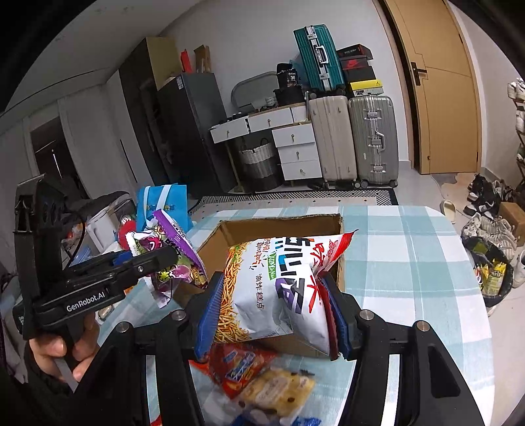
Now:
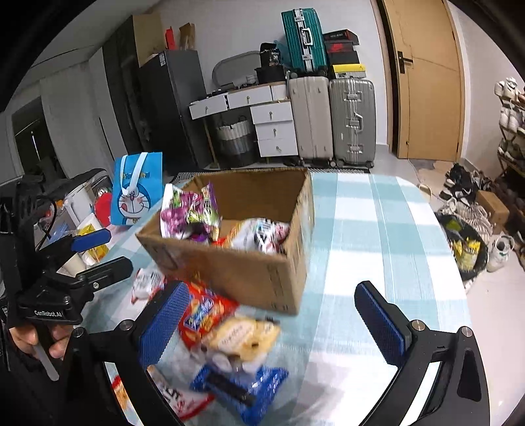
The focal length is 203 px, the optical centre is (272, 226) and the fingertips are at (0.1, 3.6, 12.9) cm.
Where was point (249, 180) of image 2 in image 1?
[282, 226]
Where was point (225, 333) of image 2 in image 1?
[262, 388]
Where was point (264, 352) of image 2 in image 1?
[299, 404]
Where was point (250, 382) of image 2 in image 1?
out of view
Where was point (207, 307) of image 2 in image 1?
[248, 360]
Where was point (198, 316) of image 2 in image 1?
[240, 369]
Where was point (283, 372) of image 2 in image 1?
[316, 421]
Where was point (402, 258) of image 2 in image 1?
[433, 301]
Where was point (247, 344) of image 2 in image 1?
[283, 398]
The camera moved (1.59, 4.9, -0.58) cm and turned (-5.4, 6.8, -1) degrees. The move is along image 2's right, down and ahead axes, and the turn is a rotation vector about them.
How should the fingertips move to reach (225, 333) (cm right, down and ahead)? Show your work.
In image 1: (262, 388)
Lens distortion: too large to triangulate
Estimated depth ≈ 19.6 cm
Right of the camera ≈ -5.1 cm
Down from the camera ≈ 11.8 cm
Offset = (right, down, depth) − fingertips = (-5.1, 11.8, 19.6) − (0.1, 3.6, 12.9) = (-5.2, 8.2, 6.7) cm
Would closing now pinch that exact spot? no
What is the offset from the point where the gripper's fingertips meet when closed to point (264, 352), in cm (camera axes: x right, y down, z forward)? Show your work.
In image 1: (299, 404)
Lens distortion: too large to triangulate
Estimated depth ≈ 18.1 cm
Right of the camera ≈ -0.8 cm
Down from the camera ≈ 13.1 cm
Offset = (right, down, depth) − fingertips = (-0.8, 13.1, 18.1) − (0.1, 3.6, 12.9) = (-0.9, 9.5, 5.2) cm
Would closing now pinch that exact spot? no
